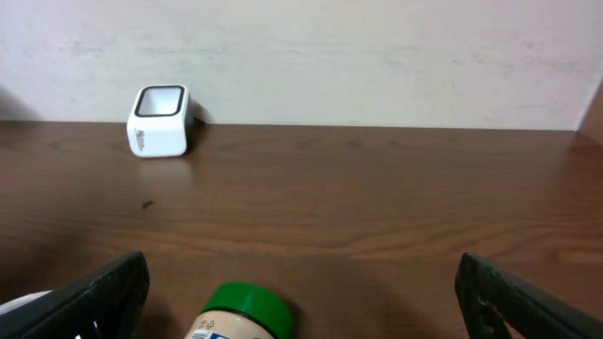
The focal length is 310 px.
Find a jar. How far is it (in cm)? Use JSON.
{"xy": [246, 314], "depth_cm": 19.5}
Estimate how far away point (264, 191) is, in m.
0.423
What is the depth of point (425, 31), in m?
0.525
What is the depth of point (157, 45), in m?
0.547
